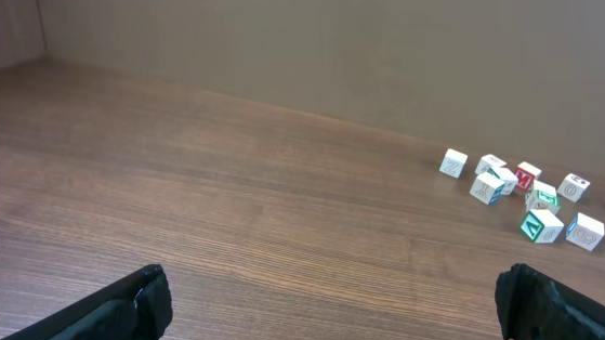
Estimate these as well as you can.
Prompt: Left of the end effector or right of it, where's the green-faced cube at column 541, row 226?
Response: The green-faced cube at column 541, row 226? right.

Prompt: how far forward must the claw go to be level with the green-faced cube at column 541, row 226
Response: It's 27.0 centimetres.

